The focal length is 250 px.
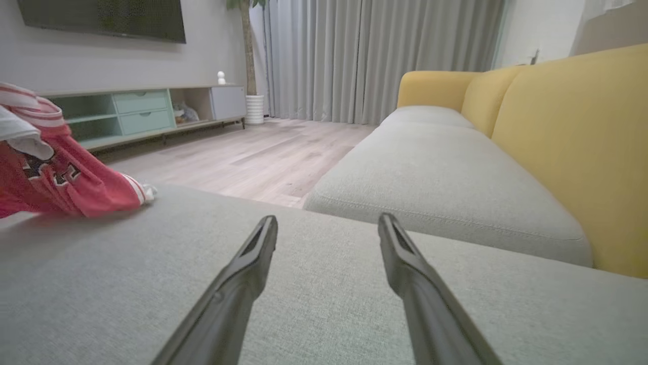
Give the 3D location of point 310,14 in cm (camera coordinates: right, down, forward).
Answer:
(-19.4, -253.9, 331.5)

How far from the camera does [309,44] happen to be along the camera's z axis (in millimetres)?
3468

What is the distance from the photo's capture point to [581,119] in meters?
0.56

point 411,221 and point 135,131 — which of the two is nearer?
point 411,221

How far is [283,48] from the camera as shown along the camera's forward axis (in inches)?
141.98

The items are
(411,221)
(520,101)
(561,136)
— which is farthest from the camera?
(520,101)

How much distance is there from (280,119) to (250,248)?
13.250ft

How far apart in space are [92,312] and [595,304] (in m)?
0.46

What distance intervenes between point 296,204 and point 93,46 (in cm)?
207.2

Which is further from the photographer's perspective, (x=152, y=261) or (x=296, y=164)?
(x=296, y=164)

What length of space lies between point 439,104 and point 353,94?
56.73 inches

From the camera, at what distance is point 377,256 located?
0.28 meters

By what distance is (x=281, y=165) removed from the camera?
183.7 centimetres

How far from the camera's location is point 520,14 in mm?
2063

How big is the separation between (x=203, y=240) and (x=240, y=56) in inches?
143.42

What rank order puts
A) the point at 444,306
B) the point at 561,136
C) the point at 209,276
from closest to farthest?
the point at 444,306 < the point at 209,276 < the point at 561,136

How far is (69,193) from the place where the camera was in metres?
0.31

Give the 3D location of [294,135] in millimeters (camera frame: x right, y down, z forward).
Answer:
(-333, -764, 2806)

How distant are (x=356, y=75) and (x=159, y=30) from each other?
2313 mm

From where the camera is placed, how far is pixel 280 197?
1325 millimetres

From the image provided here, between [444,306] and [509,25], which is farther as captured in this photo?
[509,25]

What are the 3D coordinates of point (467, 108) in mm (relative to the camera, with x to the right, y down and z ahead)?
(1149, -758, 1982)

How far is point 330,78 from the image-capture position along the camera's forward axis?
3557 millimetres
